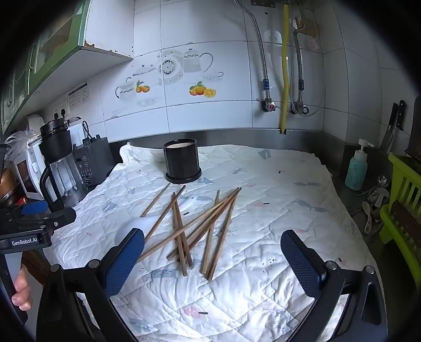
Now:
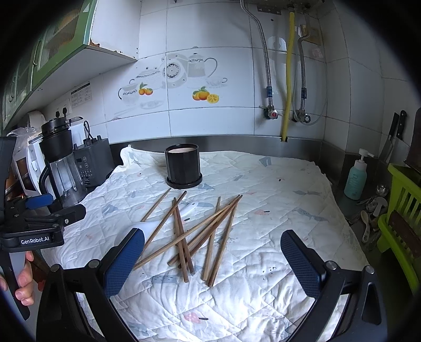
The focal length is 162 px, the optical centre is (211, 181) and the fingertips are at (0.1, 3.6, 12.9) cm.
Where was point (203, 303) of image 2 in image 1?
[203, 297]
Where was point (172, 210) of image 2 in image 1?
[171, 205]
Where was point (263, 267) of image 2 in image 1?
[263, 259]
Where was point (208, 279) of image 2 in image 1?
[207, 273]
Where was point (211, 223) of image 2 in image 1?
[210, 216]
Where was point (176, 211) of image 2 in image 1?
[175, 205]
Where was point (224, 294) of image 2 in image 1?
[223, 287]
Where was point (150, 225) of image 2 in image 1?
[150, 220]
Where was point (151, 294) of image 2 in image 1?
[150, 289]
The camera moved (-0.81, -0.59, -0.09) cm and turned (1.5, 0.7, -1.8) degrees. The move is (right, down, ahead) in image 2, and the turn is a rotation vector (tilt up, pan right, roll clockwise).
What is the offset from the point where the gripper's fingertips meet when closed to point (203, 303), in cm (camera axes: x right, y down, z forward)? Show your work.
In image 1: (203, 297)
Lens distortion: too large to triangulate
Estimated depth ≈ 18.0 cm
Right of the camera ≈ -1.1 cm
Down from the camera ≈ 17.1 cm
Offset = (right, down, depth) - fingertips = (-1.1, 17.1, 18.0) - (0.1, 3.6, 12.9) = (-1.2, 13.5, 5.1) cm
Between the fingers? no
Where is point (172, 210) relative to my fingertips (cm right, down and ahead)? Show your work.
In image 1: (171, 205)
Lens distortion: small
With the camera's turn undone = (171, 205) rotated by (-1.5, -0.7, 1.8) degrees = (168, 208)
Disparity in x = 168 - 172 = -4 px, too small to triangulate
Estimated depth ≈ 35.3 cm
Right of the camera ≈ -8.7 cm
Down from the camera ≈ 6.5 cm
Offset = (right, down, depth) - fingertips = (-8.7, 6.5, 35.3) - (0.1, 3.6, 12.9) = (-8.8, 2.9, 22.4) cm
Between the fingers? no
